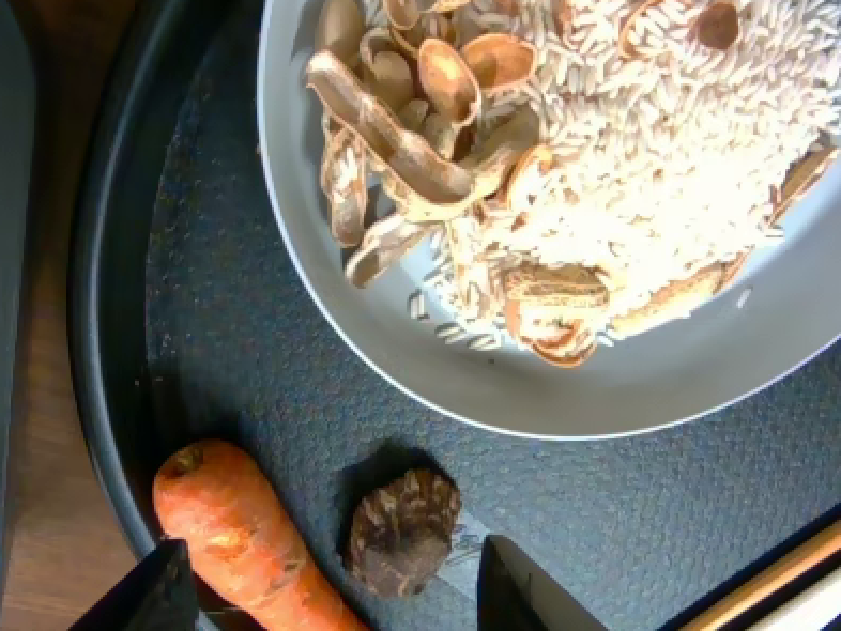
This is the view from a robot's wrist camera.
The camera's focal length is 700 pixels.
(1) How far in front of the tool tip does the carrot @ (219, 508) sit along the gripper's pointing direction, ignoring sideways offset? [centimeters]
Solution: 8.1 cm.
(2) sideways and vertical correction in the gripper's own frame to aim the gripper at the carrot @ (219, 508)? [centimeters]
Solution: Left: 3.3 cm, down: 5.8 cm.
